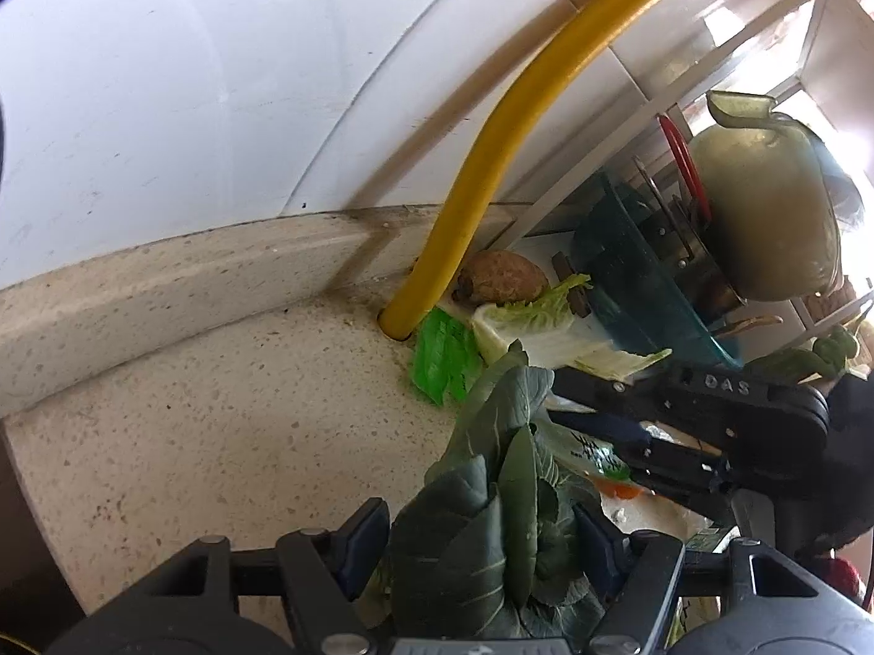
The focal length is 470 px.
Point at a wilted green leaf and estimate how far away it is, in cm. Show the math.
Pixel: (518, 474)
Edges: (517, 431), (517, 607)
Size in the image = 607 - 431 = 176 px
Physical size: about 4.5 cm
Distance from the camera = focal length * physical size / size in the image = 470 * 4.5 / 176 = 12.0 cm
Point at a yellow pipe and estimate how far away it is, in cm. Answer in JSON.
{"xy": [604, 18], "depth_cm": 12.6}
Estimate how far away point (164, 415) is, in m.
0.132
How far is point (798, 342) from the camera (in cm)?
42.0
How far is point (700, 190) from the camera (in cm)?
28.7
